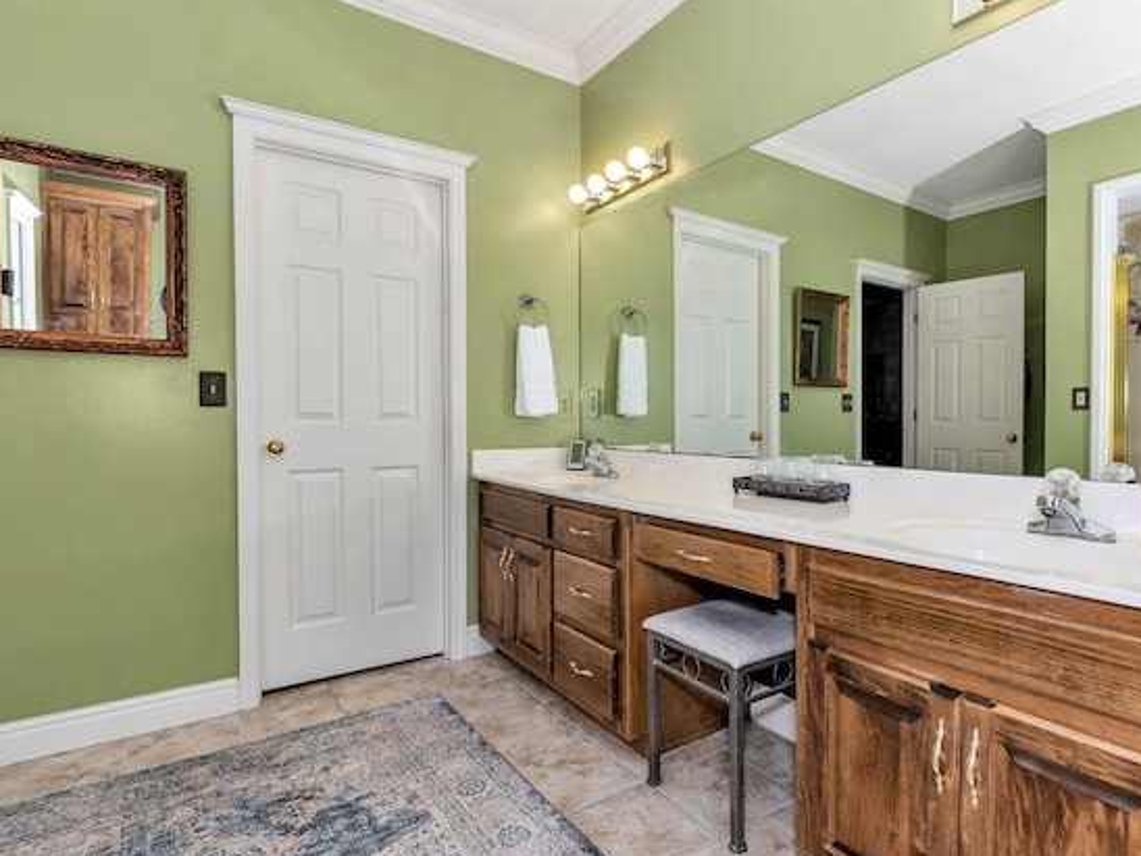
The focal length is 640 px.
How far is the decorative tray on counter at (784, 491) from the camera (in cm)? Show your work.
Endpoints: (732, 484), (850, 494)
Actual size ~ 34.3 cm
Apparent size = sqrt((850 - 732)**2 + (494 - 484)**2) = 118 px
Distance = focal length * actual size / apparent size = 640 * 34.3 / 118 = 186.0 cm
